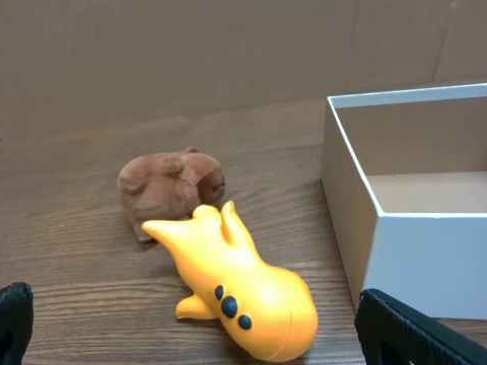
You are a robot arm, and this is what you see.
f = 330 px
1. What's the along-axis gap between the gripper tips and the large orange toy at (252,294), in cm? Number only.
8.3
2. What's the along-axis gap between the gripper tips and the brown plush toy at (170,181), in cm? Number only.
22.3
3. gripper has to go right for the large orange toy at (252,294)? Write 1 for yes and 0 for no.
1
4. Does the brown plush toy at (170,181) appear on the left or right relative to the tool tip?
left
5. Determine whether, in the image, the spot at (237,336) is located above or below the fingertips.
below
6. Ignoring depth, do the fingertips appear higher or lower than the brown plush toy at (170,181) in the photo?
lower
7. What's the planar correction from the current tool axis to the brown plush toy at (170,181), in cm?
2.6 left, 7.0 down
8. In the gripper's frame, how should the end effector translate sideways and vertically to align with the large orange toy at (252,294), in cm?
3.4 right, 7.9 down
